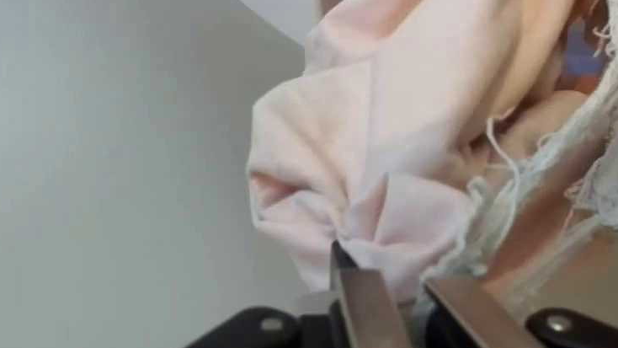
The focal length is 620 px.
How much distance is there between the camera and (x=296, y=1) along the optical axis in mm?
664

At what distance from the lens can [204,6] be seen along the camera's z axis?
72.3cm

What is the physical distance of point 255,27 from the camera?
740 millimetres

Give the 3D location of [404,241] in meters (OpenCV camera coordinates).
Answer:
(0.025, 0.018, 0.162)

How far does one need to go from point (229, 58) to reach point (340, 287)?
60.7 centimetres

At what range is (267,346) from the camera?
109 mm

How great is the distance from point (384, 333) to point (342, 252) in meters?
0.05

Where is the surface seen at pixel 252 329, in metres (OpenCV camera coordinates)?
(-0.011, 0.029, 0.114)

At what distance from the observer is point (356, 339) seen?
0.11m

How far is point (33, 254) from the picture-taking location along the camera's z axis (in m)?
0.55

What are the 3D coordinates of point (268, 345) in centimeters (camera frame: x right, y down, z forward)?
(-0.7, 3.1, 10.9)

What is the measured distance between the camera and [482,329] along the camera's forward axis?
0.12 meters

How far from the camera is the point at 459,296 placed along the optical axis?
5.21 inches

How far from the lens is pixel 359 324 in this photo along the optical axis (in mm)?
116
